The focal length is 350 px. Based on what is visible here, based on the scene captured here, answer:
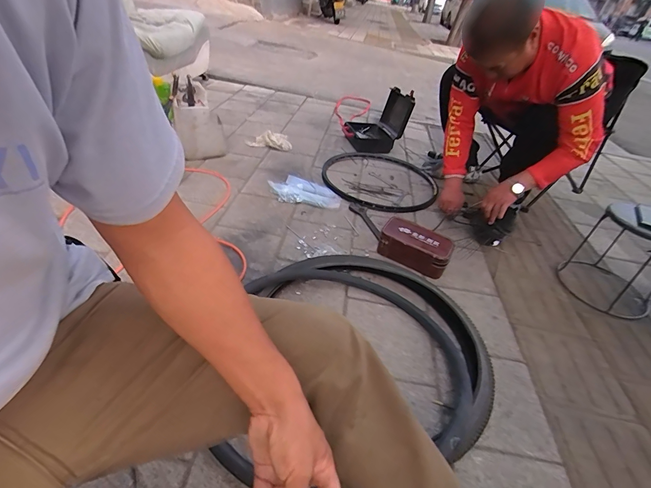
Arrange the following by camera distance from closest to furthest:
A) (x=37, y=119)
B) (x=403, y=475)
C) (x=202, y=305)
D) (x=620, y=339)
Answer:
(x=37, y=119) < (x=202, y=305) < (x=403, y=475) < (x=620, y=339)

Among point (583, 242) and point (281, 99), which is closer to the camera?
point (583, 242)

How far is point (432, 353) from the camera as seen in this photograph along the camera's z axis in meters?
0.914

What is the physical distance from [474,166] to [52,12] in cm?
177.1

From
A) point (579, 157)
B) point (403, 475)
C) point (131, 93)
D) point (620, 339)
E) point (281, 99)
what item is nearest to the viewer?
point (131, 93)

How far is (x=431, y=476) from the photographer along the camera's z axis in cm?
50.0

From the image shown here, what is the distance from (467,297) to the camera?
1.094 m

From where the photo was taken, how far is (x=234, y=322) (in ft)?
1.244

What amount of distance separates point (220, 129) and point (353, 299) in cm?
109.2

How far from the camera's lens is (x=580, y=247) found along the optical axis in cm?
135.3

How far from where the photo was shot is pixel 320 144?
191.0 cm

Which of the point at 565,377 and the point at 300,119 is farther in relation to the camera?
the point at 300,119

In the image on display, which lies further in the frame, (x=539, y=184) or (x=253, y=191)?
(x=253, y=191)

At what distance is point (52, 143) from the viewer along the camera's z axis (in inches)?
8.70

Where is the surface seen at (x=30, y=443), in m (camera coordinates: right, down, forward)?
(-0.267, 0.181, 0.315)

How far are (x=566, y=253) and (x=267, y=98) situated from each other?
204.5cm

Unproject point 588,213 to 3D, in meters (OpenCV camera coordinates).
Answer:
(1.243, -0.145, 1.650)

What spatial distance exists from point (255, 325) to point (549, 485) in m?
0.708

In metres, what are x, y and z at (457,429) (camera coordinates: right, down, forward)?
(0.261, 0.367, 0.691)

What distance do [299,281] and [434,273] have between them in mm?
438

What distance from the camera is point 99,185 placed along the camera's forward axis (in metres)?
0.276

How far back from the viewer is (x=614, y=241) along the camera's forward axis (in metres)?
1.380

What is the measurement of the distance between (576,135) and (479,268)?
0.509 metres
